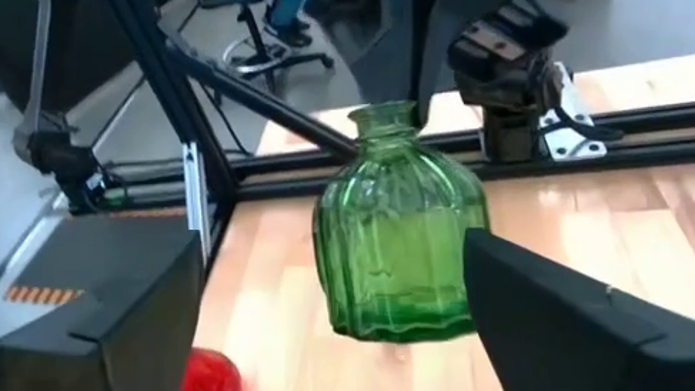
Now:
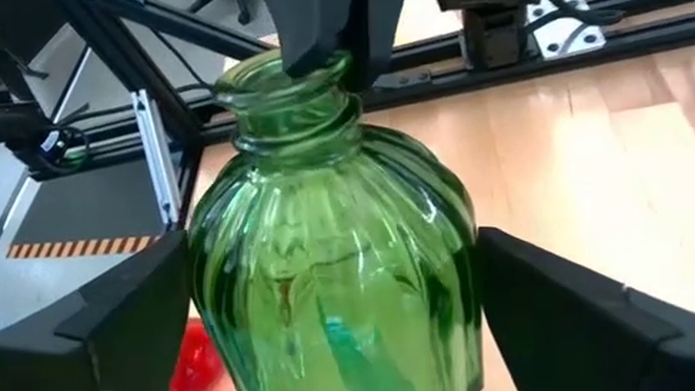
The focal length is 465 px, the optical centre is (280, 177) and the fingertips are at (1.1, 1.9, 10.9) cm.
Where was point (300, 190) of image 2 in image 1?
[384, 168]
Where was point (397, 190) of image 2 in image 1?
[438, 174]
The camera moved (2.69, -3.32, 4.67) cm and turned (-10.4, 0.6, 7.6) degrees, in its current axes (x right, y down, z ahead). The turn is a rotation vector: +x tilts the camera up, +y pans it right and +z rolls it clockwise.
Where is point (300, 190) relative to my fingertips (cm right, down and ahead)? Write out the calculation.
Same point in image 1: (384, 168)
Lens distortion: small
Corrected for the turn = (384, 168) rotated by (10.4, -0.6, -7.6) degrees = (373, 69)
Shift in y = 69 - 190 = -121 px
Pixels from centre = 69 - 177 = -108 px
Depth = (focal length * move down - pixels from centre * move ahead) / shift = (465 * (-3.32) - (-108) * 4.67) / (-121) = (-1543.8 - (-504.36)) / (-121) = -1039.44 / (-121) = 8.6 cm
Right of the camera = (x - centre x) * depth / focal length = (300 - 280) * 8.6 / 465 = 0.4 cm
Down from the camera = (y - centre y) * depth / focal length = (190 - 177) * 8.6 / 465 = 0.2 cm
Offset = (right, down, depth) - fingertips = (0.4, 0.2, 8.6) - (1.1, 1.9, 10.9) = (-0.7, -1.7, -2.3) cm
If I closed now, would that point be between the fingertips? no
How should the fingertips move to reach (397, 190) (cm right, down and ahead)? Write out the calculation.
Same point in image 1: (438, 174)
Lens distortion: small
Corrected for the turn = (438, 174) rotated by (10.4, -0.6, -7.6) degrees = (429, 68)
Shift in y = 68 - 190 = -122 px
Pixels from centre = 68 - 177 = -109 px
Depth = (focal length * move down - pixels from centre * move ahead) / shift = (465 * (-3.32) - (-109) * 4.67) / (-122) = (-1543.8 - (-509.03)) / (-122) = -1034.77 / (-122) = 8.5 cm
Right of the camera = (x - centre x) * depth / focal length = (397 - 280) * 8.5 / 465 = 2.1 cm
Down from the camera = (y - centre y) * depth / focal length = (190 - 177) * 8.5 / 465 = 0.2 cm
Offset = (right, down, depth) - fingertips = (2.1, 0.2, 8.5) - (1.1, 1.9, 10.9) = (1.0, -1.7, -2.4) cm
If I closed now, would that point be between the fingertips? no
